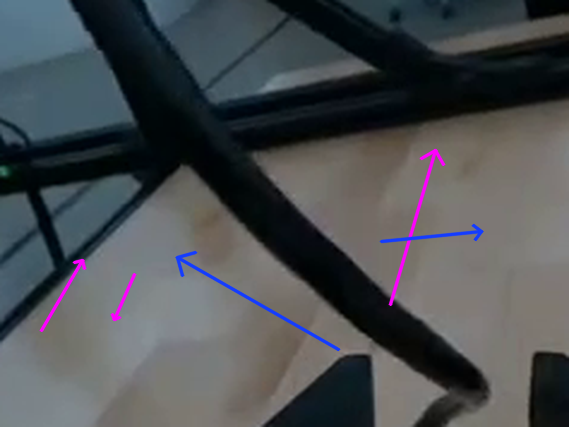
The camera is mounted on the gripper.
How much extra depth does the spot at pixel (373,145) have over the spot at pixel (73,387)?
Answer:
The offset in depth of the spot at pixel (373,145) relative to the spot at pixel (73,387) is 141 mm.
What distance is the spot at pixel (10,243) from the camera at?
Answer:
The range from the camera to the spot at pixel (10,243) is 2934 mm.
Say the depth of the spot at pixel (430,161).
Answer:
Measured from the camera, the spot at pixel (430,161) is 468 mm away.
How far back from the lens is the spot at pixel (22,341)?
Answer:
Relative to the camera, the spot at pixel (22,341) sits at a depth of 451 mm.
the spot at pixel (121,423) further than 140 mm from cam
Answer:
yes
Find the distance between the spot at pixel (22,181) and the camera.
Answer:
From where the picture was taken, the spot at pixel (22,181) is about 718 mm away.
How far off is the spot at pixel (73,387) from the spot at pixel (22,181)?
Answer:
Measured in 3D, the distance from the spot at pixel (22,181) to the spot at pixel (73,387) is 373 mm.
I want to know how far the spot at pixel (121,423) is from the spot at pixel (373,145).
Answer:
Straight-line distance, the spot at pixel (121,423) to the spot at pixel (373,145): 263 mm.
